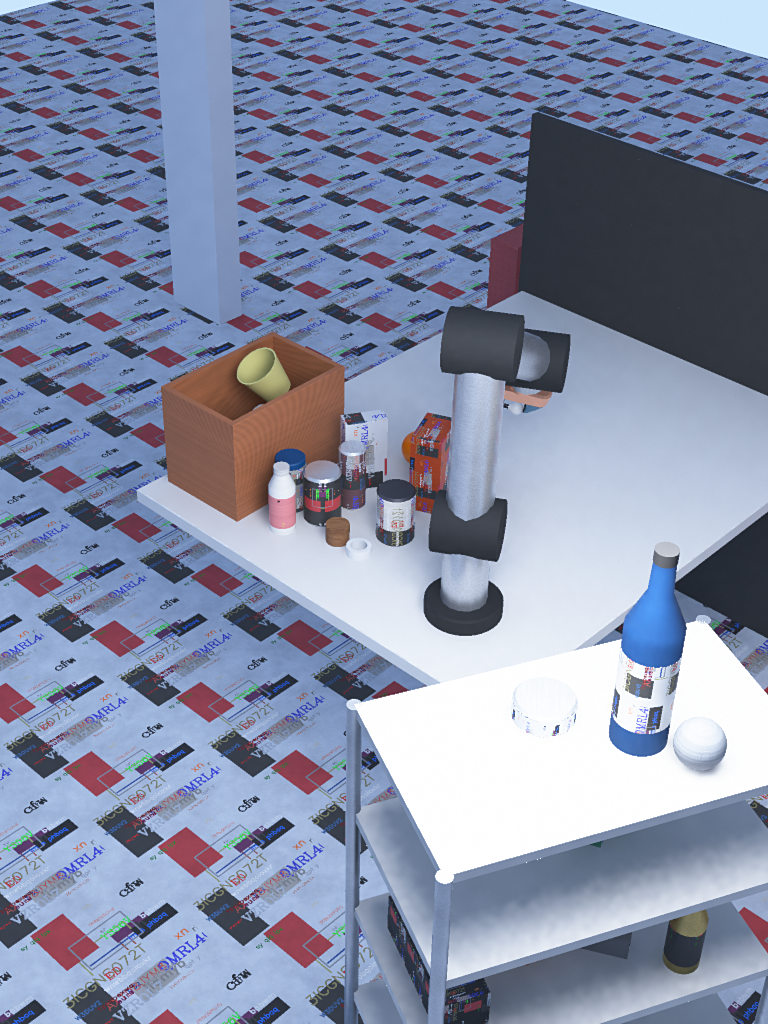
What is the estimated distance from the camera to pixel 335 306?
5.004 meters

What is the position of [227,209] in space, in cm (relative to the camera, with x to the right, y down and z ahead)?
(-47.7, -92.3, 469.4)

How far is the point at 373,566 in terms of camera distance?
286.1cm

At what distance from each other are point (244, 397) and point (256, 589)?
0.796 metres

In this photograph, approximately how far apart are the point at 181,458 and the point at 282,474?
0.826ft

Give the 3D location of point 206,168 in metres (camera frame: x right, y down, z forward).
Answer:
(-0.530, -1.025, 4.594)

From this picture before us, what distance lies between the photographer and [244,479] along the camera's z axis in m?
2.930

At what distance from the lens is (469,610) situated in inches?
106.42

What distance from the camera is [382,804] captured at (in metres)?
2.140

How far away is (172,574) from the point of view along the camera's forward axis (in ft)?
12.610

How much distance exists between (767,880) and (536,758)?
0.376 m

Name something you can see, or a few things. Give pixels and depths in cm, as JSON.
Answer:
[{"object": "bottle", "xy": [282, 500], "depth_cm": 288.7}]

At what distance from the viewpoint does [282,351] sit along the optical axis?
3.116 meters

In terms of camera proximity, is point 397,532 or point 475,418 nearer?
point 475,418

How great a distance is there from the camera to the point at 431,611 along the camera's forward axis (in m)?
2.707

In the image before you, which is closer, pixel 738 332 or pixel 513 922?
pixel 513 922

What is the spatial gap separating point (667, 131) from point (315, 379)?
12.375 feet
